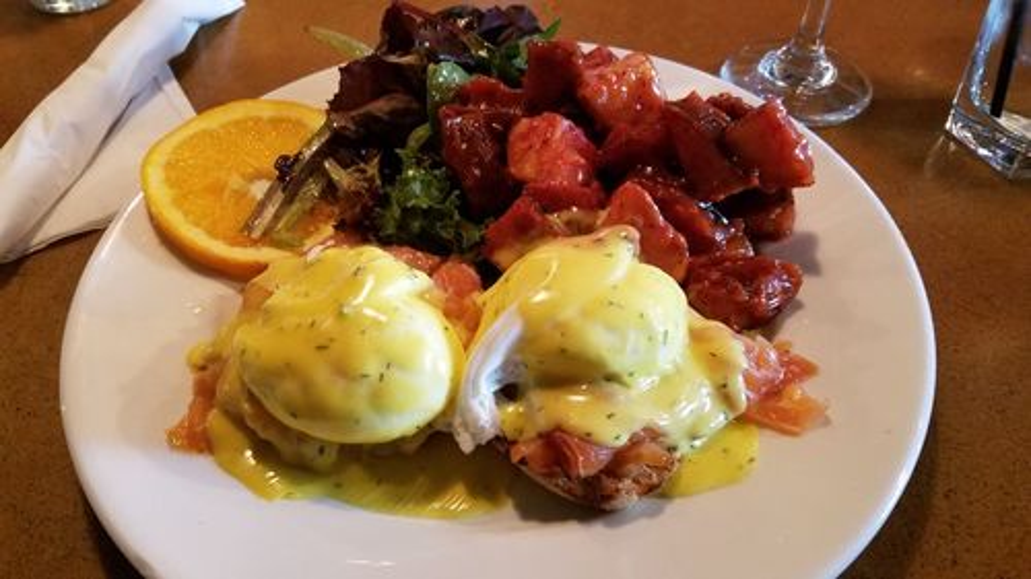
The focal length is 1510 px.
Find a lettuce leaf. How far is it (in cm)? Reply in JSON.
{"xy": [423, 205], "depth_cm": 53.3}
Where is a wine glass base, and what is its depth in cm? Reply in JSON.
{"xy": [803, 91], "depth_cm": 64.8}
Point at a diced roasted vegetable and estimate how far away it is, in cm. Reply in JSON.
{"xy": [743, 289], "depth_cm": 48.3}
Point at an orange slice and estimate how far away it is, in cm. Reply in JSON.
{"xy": [221, 180], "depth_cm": 55.2}
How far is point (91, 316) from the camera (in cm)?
48.8
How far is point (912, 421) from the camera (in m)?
0.451
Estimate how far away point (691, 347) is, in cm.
45.4
